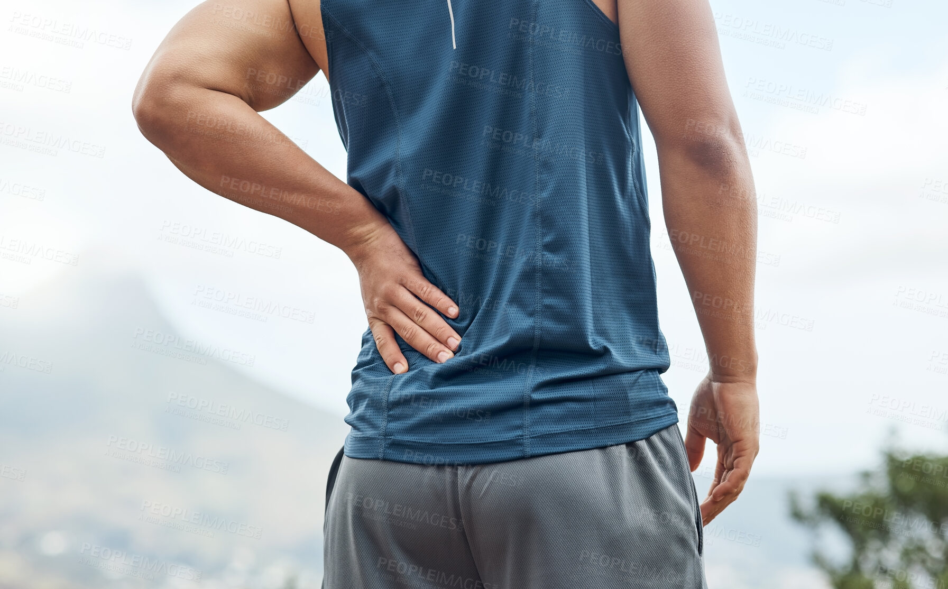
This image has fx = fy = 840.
The image puts the gray shorts at [517, 522] at a depth of 83.6 cm.
Going straight from the gray shorts at [517, 522] to point [596, 20] covers 53.7 cm.
Measured from the camera, point [304, 6] is 103.8 cm away.
